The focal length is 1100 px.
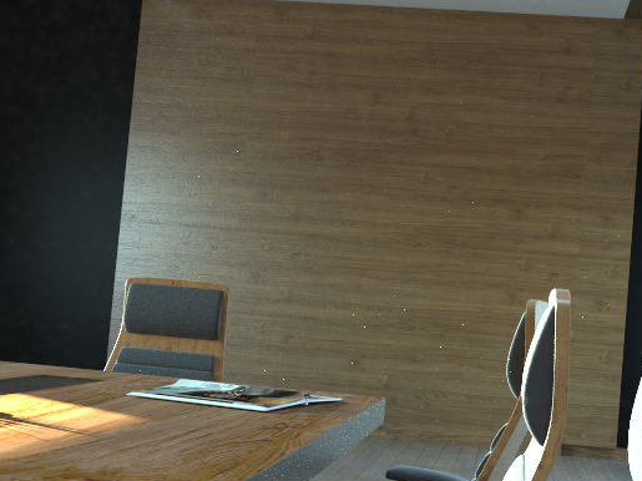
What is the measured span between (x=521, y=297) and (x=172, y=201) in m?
3.16

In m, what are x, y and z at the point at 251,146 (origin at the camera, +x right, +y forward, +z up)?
(-0.61, 9.72, 0.82)

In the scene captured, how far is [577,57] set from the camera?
929 cm

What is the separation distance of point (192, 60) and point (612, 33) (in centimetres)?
366

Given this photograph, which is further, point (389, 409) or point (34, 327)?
point (34, 327)

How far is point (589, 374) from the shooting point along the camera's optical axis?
9.08m

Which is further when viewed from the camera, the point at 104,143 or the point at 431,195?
the point at 104,143

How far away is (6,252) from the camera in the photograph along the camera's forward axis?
10.1 m

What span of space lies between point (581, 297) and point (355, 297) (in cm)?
191

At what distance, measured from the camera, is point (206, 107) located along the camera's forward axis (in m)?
9.82

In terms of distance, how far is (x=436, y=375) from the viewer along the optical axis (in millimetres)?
9292

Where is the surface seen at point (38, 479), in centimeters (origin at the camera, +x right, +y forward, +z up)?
(-39, 156, -33)

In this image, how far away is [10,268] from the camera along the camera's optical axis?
33.2ft

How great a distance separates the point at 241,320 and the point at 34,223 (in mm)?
2123

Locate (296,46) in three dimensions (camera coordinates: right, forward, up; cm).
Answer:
(-21, 972, 170)

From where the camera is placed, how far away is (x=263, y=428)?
240 centimetres

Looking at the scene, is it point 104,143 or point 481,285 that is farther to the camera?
point 104,143

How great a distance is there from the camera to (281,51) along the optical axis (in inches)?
383

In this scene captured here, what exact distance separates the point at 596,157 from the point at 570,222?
59 cm

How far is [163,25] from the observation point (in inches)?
391

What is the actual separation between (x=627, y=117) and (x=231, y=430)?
7542mm
